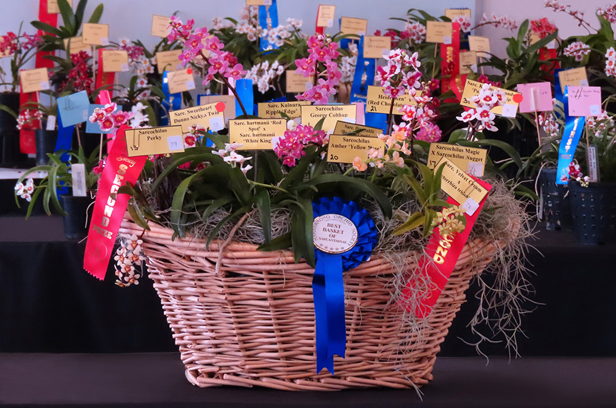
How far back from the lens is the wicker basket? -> 1.40 metres
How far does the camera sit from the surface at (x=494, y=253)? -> 1.48 metres
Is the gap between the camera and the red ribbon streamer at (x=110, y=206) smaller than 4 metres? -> yes
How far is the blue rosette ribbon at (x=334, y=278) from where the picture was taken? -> 1.35 metres
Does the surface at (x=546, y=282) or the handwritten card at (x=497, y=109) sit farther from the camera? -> the surface at (x=546, y=282)
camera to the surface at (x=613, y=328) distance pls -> 2.11 metres
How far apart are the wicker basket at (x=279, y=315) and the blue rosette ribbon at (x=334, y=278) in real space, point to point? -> 0.11 metres
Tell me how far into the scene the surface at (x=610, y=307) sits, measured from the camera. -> 2.12 metres
